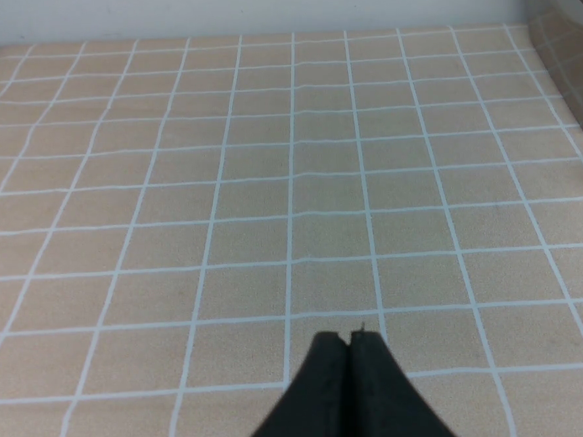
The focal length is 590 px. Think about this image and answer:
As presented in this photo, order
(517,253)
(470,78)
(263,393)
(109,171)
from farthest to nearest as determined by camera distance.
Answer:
(470,78) → (109,171) → (517,253) → (263,393)

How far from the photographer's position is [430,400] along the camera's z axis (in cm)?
25.5

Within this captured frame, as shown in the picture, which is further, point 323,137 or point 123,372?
point 323,137

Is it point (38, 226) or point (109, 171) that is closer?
point (38, 226)

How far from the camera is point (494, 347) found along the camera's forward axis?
273 mm

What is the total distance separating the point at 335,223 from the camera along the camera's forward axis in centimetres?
34.8

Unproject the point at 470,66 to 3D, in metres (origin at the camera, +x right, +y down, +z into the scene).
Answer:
(0.146, -0.124, 0.478)

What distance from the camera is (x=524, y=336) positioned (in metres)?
0.276

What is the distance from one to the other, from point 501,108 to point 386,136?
3.58 inches

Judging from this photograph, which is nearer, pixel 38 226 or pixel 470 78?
pixel 38 226

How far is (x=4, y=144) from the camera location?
441mm

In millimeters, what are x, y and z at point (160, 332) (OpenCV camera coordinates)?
(-65, 57, 300)

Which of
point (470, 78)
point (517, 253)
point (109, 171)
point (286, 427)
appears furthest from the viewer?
point (470, 78)

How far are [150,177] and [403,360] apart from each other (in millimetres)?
213

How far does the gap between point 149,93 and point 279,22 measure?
0.151m

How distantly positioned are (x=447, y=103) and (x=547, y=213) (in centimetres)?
13.4

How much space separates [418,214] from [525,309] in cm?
8.7

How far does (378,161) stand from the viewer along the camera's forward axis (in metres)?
0.392

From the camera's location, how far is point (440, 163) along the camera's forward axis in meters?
0.383

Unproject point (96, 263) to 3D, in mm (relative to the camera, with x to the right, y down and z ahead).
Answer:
(-108, 25, 342)

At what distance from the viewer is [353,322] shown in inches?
11.52

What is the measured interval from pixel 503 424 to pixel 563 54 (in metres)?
0.268

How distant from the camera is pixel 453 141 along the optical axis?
0.401m
